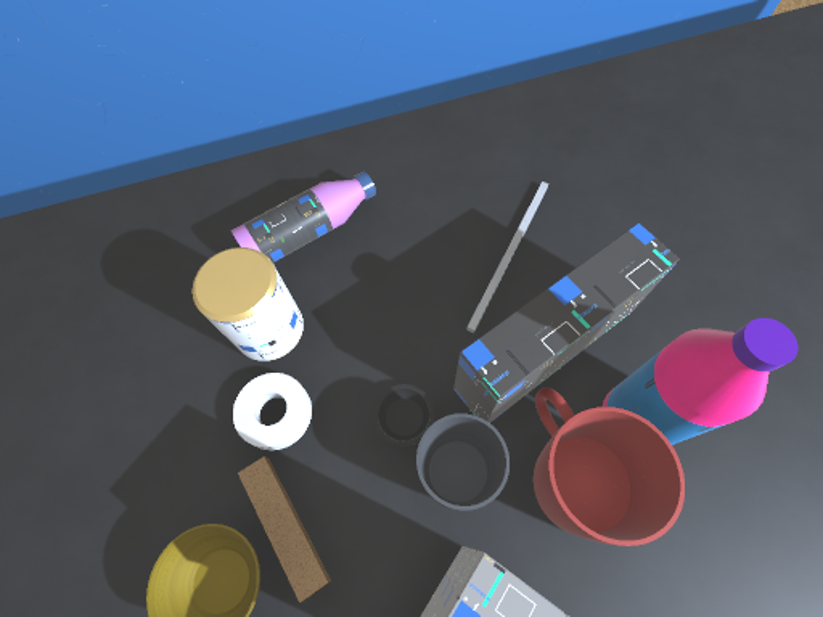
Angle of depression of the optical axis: 65 degrees
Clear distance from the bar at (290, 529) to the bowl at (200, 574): 1.6 cm
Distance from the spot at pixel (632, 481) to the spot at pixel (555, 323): 16.8 cm
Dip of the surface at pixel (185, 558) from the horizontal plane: 59 degrees
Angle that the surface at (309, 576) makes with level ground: 0 degrees
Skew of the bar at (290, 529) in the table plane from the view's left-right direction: 57 degrees
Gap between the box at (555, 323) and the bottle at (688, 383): 4.7 cm
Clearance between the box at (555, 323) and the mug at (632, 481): 0.8 cm
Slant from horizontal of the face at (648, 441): 88 degrees
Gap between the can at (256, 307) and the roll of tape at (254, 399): 1.9 cm
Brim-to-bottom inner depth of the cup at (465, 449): 7.3 cm
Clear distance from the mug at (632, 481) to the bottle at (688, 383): 0.4 cm
